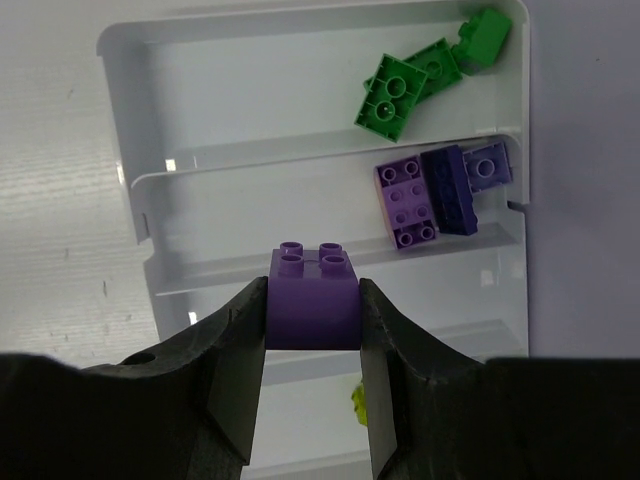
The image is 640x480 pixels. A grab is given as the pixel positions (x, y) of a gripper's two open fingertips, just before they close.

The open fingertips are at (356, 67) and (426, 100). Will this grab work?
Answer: Yes

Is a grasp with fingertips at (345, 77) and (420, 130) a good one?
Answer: Yes

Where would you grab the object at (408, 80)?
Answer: [[348, 88], [417, 120]]

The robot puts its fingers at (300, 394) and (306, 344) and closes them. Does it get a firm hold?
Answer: Yes

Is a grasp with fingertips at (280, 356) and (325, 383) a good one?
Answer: No

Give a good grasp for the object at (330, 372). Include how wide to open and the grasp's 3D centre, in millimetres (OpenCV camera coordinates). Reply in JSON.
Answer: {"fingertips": [[309, 351], [316, 383]], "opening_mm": 29, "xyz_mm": [-12, 103, 312]}

